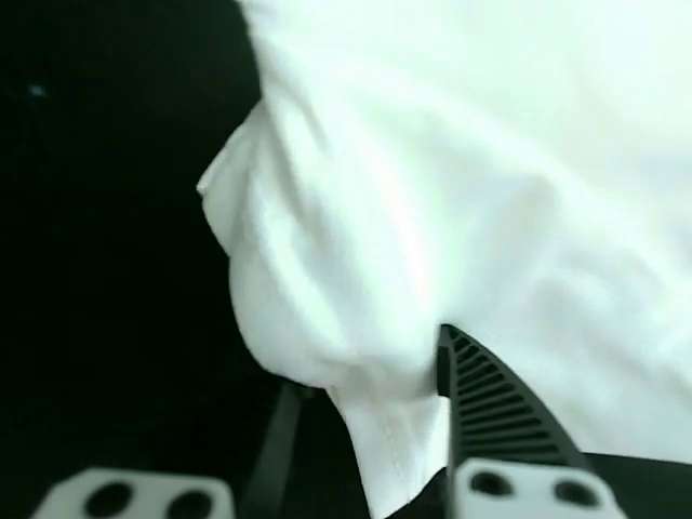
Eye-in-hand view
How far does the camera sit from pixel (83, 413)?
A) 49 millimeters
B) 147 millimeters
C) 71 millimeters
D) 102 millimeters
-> B
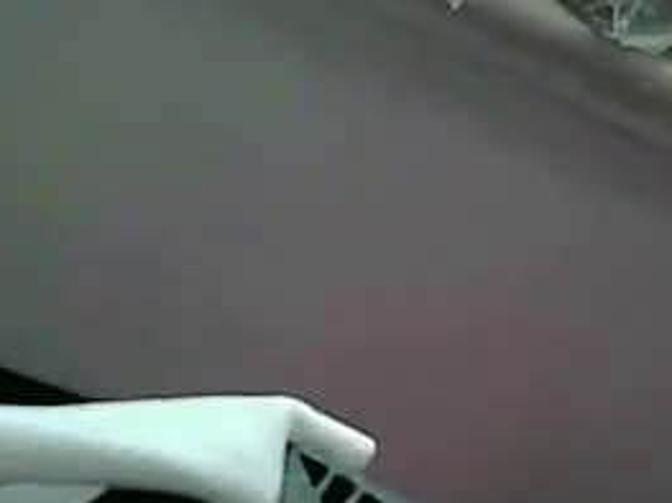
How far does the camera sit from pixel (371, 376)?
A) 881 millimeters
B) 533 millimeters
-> B
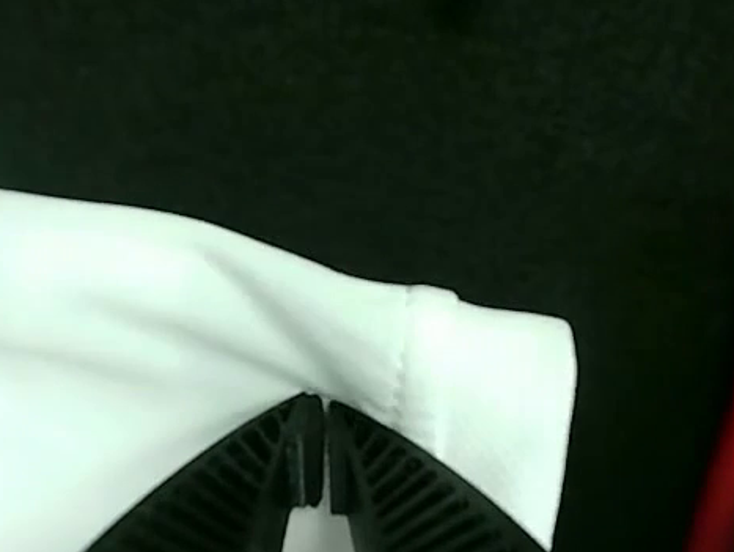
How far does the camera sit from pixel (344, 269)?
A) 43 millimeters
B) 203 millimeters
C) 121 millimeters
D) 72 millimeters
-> C
